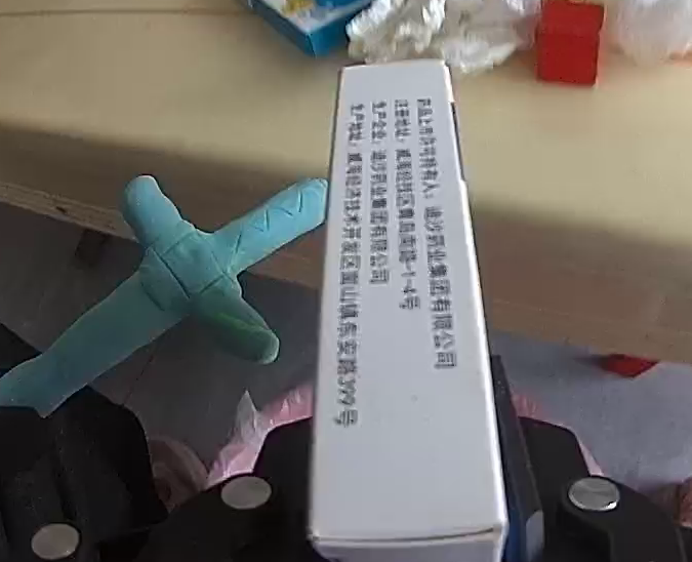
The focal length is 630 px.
> hey which is further back, point (585, 29) or point (416, 319)
point (585, 29)
> hey which is further back, point (686, 411) or point (456, 396)
point (686, 411)
> hey which is further back, point (318, 267) or point (363, 414)
point (318, 267)
